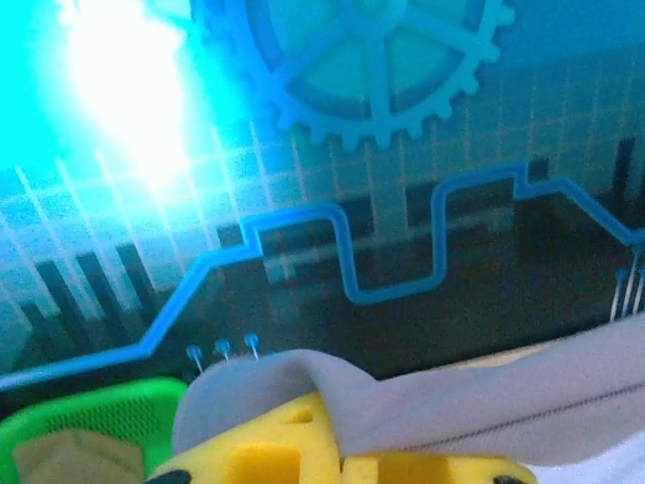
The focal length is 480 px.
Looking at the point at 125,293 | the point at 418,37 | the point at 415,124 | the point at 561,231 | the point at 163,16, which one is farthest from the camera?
the point at 561,231

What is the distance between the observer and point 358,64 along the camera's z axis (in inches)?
18.31

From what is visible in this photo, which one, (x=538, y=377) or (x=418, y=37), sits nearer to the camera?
(x=538, y=377)

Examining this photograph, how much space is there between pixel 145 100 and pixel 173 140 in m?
0.044

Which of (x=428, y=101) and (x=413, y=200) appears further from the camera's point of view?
(x=413, y=200)

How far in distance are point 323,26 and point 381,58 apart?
64 millimetres

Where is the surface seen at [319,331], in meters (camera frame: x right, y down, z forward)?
(-0.004, 0.116, 0.625)

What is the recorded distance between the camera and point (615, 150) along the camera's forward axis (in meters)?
0.560

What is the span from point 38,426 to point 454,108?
622mm

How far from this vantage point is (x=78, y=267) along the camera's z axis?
52.4 centimetres

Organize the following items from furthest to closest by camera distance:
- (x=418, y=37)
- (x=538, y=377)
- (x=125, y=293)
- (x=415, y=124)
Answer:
1. (x=125, y=293)
2. (x=415, y=124)
3. (x=418, y=37)
4. (x=538, y=377)

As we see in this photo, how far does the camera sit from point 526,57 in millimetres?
487

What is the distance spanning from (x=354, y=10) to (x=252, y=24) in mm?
93

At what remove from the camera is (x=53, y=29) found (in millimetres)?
408

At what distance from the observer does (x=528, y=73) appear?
0.496 meters

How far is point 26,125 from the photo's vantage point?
0.443 meters

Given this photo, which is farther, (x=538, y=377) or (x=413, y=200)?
(x=413, y=200)

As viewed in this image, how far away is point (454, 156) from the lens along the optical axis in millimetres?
531

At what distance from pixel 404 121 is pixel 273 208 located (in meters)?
0.167

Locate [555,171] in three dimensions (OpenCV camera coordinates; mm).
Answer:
(276, -84, 561)

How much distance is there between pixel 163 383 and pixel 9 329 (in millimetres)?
185

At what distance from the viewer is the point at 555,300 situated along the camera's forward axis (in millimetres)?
670

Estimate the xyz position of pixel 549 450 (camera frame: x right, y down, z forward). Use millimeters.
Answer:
(33, 30, 68)
